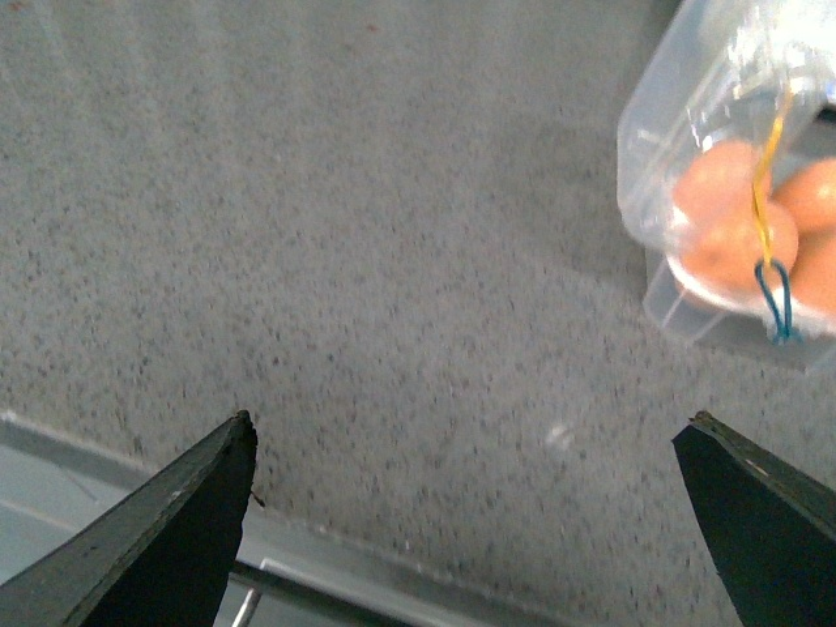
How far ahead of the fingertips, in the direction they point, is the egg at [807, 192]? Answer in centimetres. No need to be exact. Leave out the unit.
14

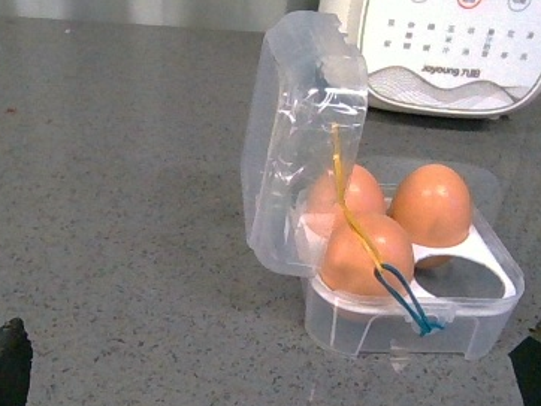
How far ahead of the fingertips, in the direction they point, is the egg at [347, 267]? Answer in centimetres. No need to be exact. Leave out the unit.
14

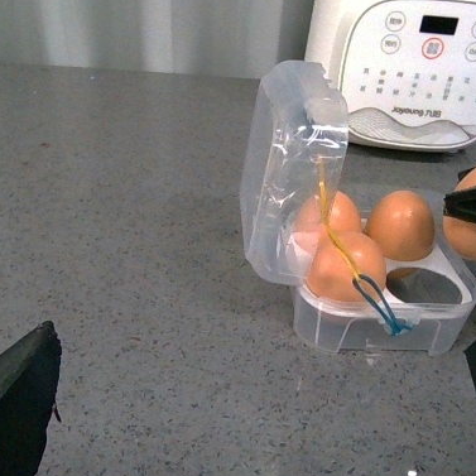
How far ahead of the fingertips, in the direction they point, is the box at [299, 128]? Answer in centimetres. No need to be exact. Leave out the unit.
14

